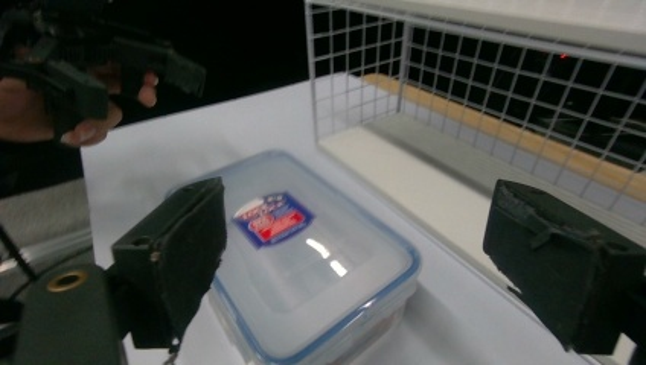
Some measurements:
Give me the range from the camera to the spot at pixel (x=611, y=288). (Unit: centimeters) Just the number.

6.1

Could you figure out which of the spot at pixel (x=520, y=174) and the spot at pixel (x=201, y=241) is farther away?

spot at pixel (x=520, y=174)

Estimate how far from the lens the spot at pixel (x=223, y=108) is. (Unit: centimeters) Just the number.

57.7

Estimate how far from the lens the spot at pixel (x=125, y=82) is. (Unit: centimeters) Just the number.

28.9

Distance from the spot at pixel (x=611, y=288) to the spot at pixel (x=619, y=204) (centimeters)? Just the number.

38.4

